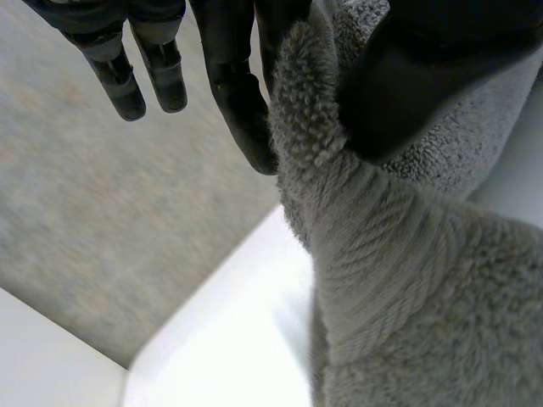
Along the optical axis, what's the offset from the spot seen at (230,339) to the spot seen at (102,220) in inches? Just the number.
6.1
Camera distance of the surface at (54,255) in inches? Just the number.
23.1
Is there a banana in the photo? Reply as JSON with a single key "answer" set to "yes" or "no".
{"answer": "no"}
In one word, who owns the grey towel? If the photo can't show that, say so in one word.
Unknown
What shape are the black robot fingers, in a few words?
Long and thin, with rounded tips
